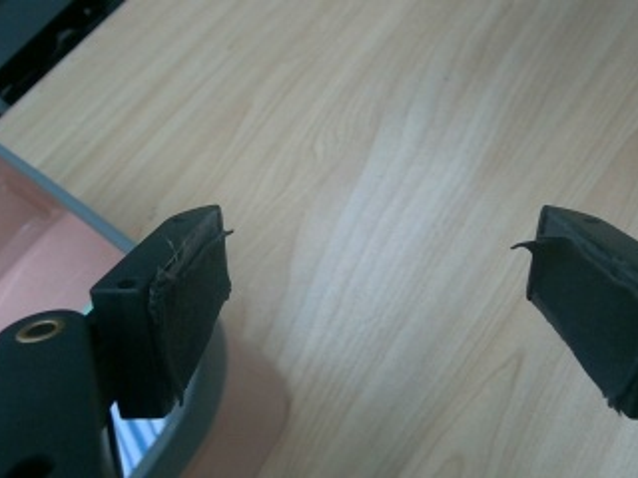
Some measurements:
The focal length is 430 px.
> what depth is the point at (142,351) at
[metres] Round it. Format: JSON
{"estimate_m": 0.08}
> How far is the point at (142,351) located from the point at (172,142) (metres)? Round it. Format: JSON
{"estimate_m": 0.27}
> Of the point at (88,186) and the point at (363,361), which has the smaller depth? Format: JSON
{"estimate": "point at (363,361)"}
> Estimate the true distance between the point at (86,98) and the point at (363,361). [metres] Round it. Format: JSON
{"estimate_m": 0.34}
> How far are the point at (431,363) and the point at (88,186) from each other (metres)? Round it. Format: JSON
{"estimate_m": 0.28}
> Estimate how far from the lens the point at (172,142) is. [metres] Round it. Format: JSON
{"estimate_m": 0.32}
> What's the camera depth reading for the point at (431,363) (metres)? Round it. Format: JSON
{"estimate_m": 0.19}
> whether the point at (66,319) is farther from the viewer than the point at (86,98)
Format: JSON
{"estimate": false}
